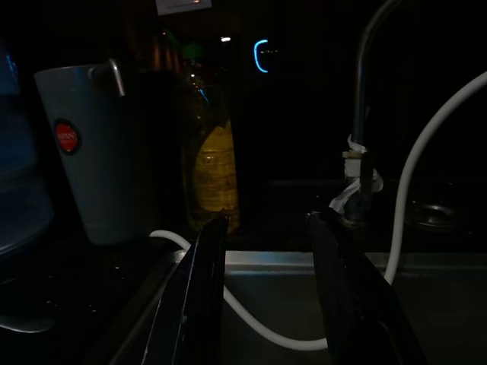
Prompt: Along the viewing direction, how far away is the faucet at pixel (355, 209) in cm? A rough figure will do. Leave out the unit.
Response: 41

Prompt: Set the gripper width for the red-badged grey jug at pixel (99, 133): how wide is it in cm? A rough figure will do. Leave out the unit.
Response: 11

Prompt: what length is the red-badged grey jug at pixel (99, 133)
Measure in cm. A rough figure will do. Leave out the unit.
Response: 24

